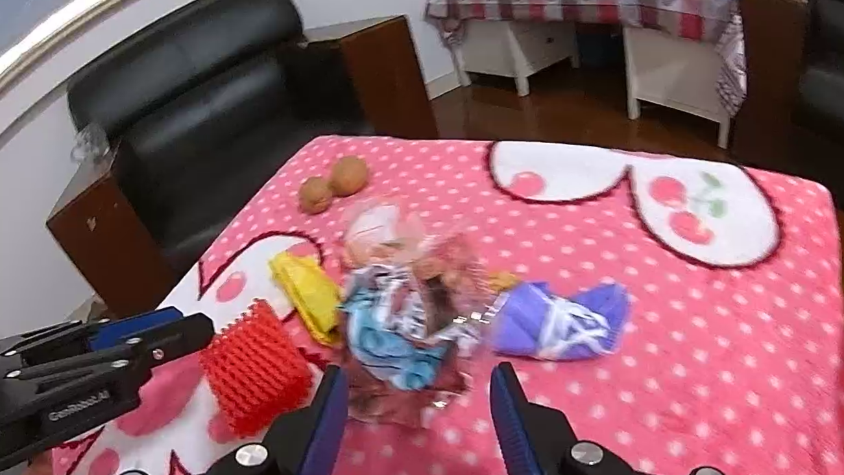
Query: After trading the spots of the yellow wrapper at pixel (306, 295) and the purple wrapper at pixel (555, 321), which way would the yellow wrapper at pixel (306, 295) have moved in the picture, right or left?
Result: right
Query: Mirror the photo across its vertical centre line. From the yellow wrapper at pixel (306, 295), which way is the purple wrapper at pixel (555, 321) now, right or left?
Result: left
